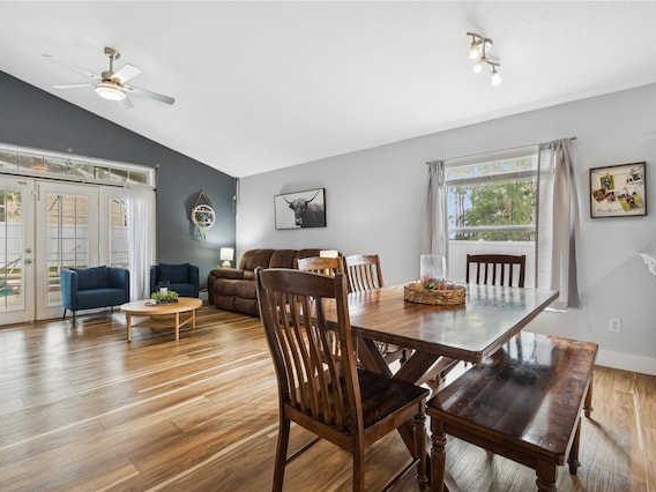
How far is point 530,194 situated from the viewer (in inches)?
133

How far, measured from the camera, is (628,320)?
2.87m

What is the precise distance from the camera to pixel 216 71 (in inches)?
136

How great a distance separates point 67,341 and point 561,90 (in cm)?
553

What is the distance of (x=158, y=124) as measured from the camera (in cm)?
493

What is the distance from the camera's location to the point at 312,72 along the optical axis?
3.23 m

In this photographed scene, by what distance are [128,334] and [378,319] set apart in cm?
330

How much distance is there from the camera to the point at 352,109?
3.74 m

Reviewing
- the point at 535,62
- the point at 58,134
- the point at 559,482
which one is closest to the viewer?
the point at 559,482

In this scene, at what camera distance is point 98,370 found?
9.18 feet

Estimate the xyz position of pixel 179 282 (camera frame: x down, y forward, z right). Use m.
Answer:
(0.59, 5.29, -2.41)

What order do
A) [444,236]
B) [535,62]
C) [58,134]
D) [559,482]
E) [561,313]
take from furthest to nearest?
[58,134], [444,236], [561,313], [535,62], [559,482]

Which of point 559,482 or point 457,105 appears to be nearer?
point 559,482

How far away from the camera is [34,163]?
4480 mm

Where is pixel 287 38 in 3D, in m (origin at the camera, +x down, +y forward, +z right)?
(-1.78, 2.83, -0.36)

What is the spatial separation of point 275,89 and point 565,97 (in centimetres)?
279

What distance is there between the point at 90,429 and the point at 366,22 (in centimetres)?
331

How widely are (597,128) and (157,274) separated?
18.5 ft

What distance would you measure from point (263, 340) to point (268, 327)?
2522 millimetres

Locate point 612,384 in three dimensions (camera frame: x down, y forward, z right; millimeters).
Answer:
(1055, 2602, 2172)

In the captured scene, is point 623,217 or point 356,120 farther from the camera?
point 356,120

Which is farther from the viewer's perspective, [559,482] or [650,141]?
[650,141]

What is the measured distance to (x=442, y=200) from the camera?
384cm
